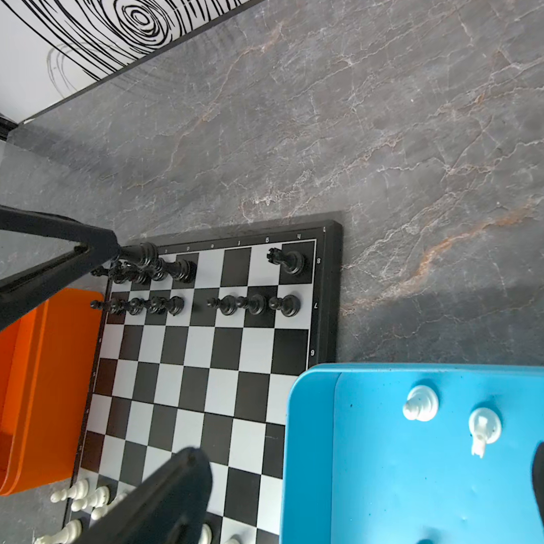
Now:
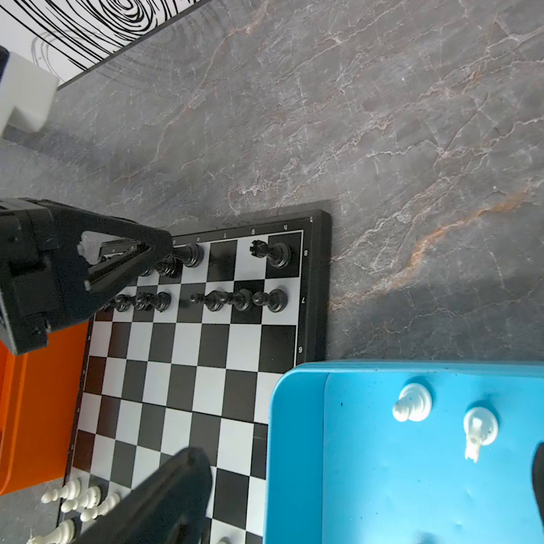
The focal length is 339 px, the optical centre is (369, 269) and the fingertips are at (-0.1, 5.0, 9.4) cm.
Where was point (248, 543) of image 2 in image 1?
[259, 540]
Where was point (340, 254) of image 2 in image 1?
[350, 262]
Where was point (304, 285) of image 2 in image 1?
[317, 291]
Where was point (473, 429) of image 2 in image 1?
[479, 427]
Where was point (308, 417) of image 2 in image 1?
[321, 416]
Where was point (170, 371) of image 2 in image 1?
[182, 373]
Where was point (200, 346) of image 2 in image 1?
[212, 349]
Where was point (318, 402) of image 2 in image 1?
[329, 403]
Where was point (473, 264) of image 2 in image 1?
[478, 274]
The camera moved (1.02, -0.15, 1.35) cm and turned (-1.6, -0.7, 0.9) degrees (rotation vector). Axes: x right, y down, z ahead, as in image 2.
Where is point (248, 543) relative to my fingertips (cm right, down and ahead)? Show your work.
Match in image 1: (259, 540)
Lens distortion: small
Without the rotation = (259, 540) rotated by (1.6, 0.7, -0.9) degrees = (270, 525)
Disparity in x = 270 - 248 = 22 px
Pixels from centre = 270 - 369 = -99 px
Depth = (focal length * move right - pixels from centre * move ahead) / disparity = (339 * 1.02 - (-99) * 1.35) / 22 = (345.78 - (-133.65)) / 22 = 479.43 / 22 = 21.8 cm
Right of the camera: about -7.8 cm
Down from the camera: about 16.5 cm
From the fingertips = (right, down, depth) - fingertips = (-7.8, 16.5, 21.8) - (-0.1, 5.0, 9.4) = (-7.7, 11.5, 12.4) cm
Between the fingers? no
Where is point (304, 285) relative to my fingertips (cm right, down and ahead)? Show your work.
Match in image 1: (317, 291)
Lens distortion: small
Without the rotation = (317, 291) rotated by (1.6, 0.7, -0.9) degrees = (322, 282)
Disparity in x = 322 - 304 = 18 px
Pixels from centre = 322 - 369 = -47 px
Depth = (focal length * move right - pixels from centre * move ahead) / disparity = (339 * 1.02 - (-47) * 1.35) / 18 = (345.78 - (-63.45)) / 18 = 409.23 / 18 = 22.7 cm
Right of the camera = (x - centre x) * depth / focal length = (304 - 369) * 22.7 / 339 = -4.4 cm
Down from the camera = (y - centre y) * depth / focal length = (285 - 269) * 22.7 / 339 = 1.1 cm
From the fingertips = (right, down, depth) - fingertips = (-4.4, 1.1, 22.7) - (-0.1, 5.0, 9.4) = (-4.3, -3.9, 13.3) cm
Between the fingers? no
